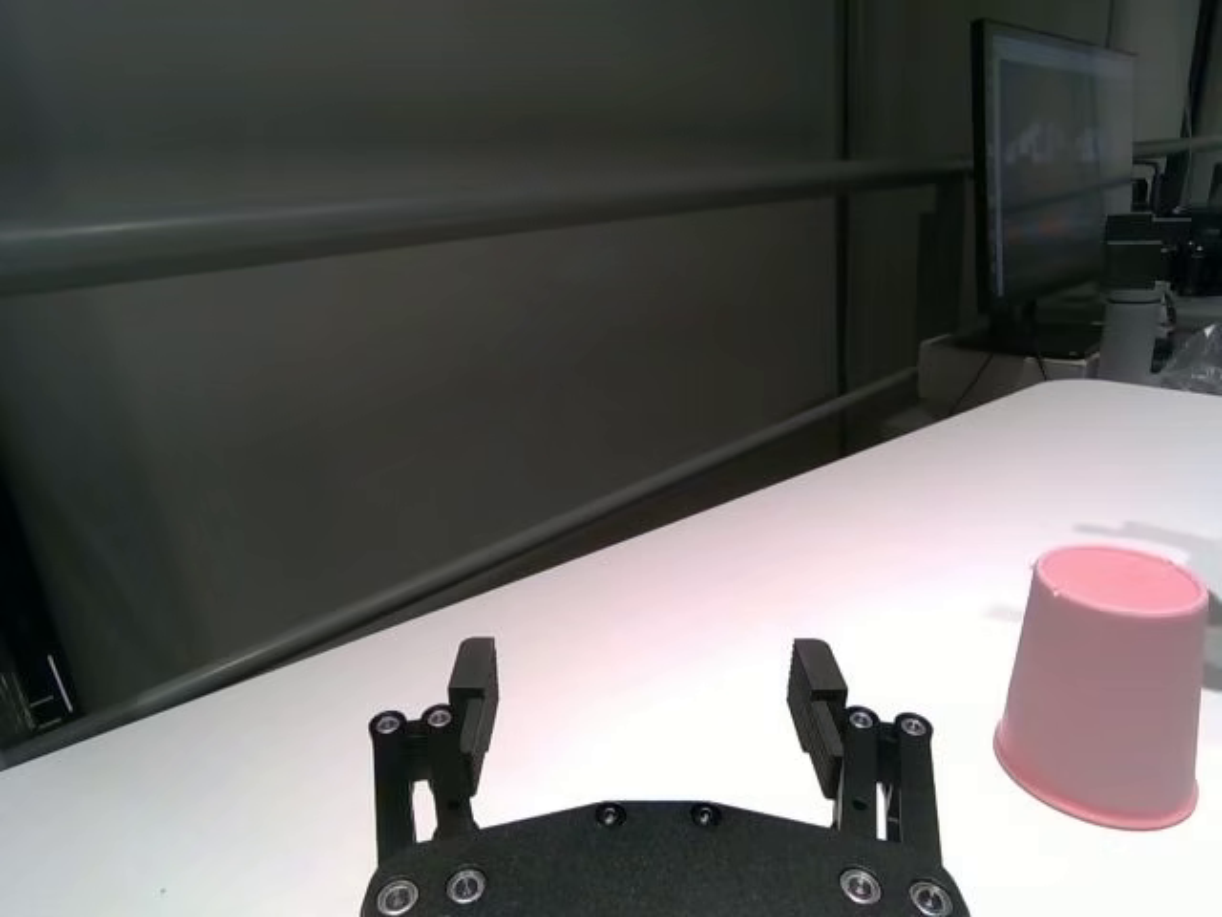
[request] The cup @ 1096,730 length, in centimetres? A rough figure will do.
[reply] 10 cm
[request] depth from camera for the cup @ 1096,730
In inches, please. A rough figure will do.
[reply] 10 in
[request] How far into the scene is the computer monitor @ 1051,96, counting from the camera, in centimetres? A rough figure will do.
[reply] 107 cm
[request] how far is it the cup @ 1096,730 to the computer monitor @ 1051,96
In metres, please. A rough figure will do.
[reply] 1.12 m
